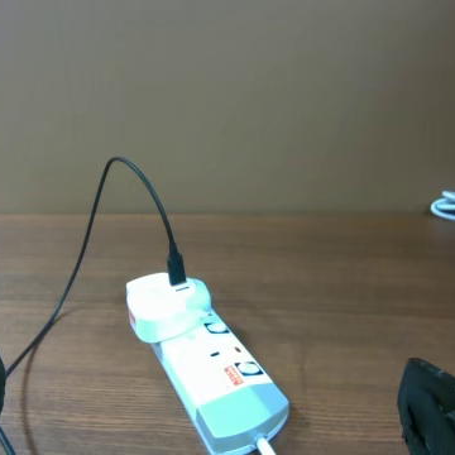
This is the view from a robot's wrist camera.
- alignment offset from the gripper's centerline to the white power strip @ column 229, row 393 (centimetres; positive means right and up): [1.9, -16.0]
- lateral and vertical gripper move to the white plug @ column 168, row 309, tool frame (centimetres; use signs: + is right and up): [-2.9, -13.1]
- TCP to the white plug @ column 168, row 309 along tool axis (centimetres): 20.8
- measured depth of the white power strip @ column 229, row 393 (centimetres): 29.3
